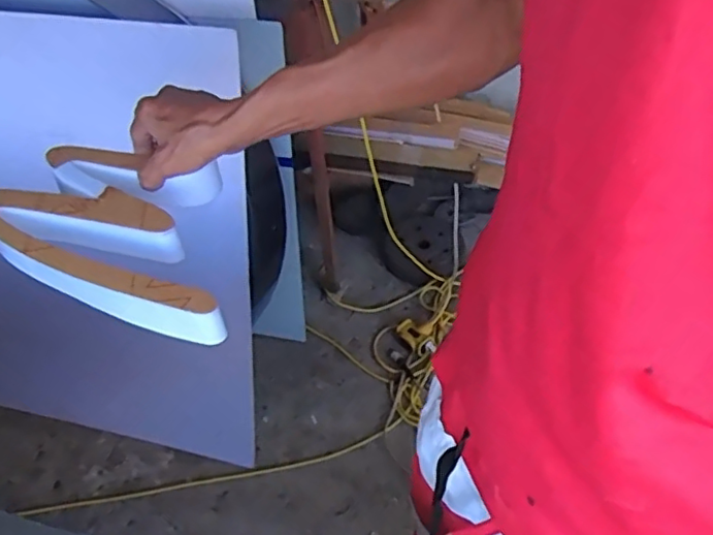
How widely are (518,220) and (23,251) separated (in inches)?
17.39

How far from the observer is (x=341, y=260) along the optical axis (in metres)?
1.77

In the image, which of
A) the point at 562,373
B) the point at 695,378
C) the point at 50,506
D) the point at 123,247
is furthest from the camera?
the point at 50,506

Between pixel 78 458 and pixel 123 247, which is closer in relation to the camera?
pixel 123 247

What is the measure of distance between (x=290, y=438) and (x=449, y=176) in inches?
26.66

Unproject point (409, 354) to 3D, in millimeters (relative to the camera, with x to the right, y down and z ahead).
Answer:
(124, 207, 1512)

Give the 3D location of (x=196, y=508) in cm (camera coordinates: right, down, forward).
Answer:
(-33.0, 49.7, 130.7)

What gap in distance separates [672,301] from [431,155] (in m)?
1.21

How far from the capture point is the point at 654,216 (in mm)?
210

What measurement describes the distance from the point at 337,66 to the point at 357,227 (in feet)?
4.36

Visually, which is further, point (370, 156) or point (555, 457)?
point (370, 156)

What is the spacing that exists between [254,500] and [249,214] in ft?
1.96

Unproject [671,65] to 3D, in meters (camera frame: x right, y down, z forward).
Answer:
(0.093, -0.060, 0.190)

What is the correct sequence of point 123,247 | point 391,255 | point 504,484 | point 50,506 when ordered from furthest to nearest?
point 391,255, point 50,506, point 123,247, point 504,484

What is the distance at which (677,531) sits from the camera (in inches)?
10.67

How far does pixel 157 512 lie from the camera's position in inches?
51.47

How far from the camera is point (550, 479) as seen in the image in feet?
1.02

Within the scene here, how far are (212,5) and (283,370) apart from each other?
0.97 meters

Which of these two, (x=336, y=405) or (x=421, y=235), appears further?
(x=421, y=235)

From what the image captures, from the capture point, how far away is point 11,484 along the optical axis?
4.495ft

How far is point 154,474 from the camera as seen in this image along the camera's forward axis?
54.11 inches

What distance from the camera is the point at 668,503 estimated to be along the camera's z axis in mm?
265

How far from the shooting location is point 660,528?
273mm
